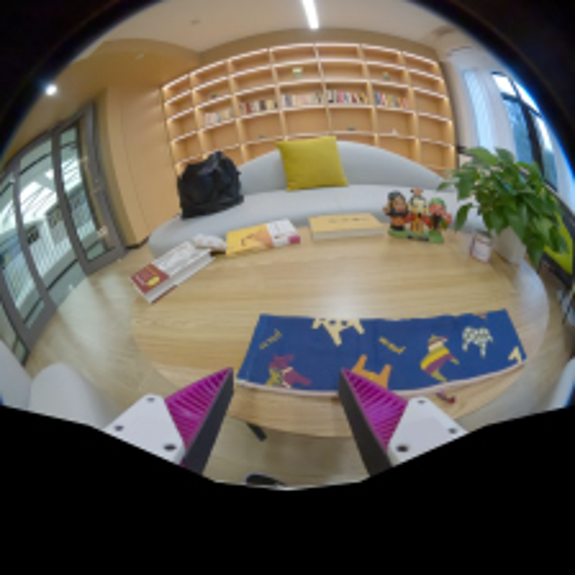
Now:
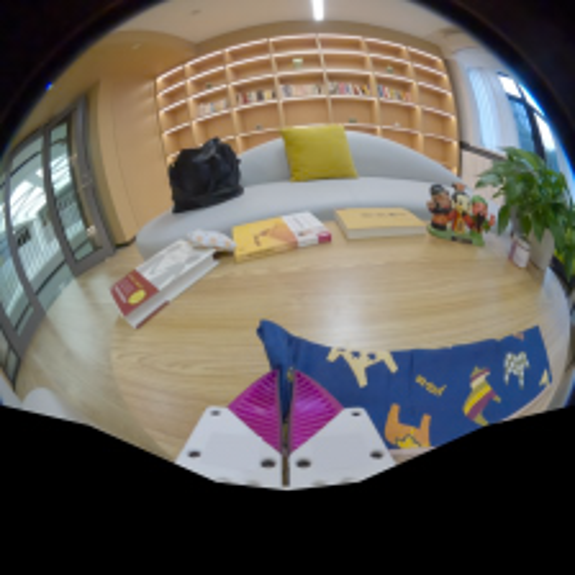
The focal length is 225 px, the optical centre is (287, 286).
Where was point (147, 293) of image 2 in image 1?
[161, 279]
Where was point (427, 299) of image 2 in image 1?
[362, 282]
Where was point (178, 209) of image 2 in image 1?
[185, 215]
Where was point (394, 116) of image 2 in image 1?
[391, 123]
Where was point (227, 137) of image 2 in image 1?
[232, 145]
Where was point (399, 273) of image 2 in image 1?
[345, 264]
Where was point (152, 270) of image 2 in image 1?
[165, 263]
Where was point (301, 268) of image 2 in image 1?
[272, 262]
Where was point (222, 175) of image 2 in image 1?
[223, 186]
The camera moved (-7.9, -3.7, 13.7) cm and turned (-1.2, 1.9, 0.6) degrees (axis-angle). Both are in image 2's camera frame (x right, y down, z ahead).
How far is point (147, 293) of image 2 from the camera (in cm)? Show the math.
In image 1: (161, 279)
Lens distortion: too large to triangulate
Depth by eye ~ 32.9 cm
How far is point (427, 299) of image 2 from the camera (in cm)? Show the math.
In image 1: (362, 282)
Lens distortion: too large to triangulate
Depth by eye ~ 29.3 cm
